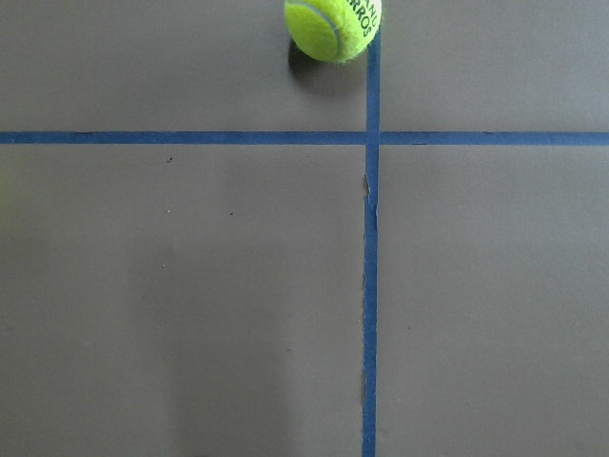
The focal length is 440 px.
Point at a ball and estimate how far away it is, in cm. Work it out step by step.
Pixel: (330, 30)
Edges: (288, 31), (377, 31)
Span in the image = 377 - 288 = 89 px
Real span ≈ 6.1 cm
Depth = focal length * real span / span in the image = 440 * 6.1 / 89 = 30.2 cm
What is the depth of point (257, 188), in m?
0.35
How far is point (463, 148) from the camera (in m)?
0.34
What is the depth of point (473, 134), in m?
0.34
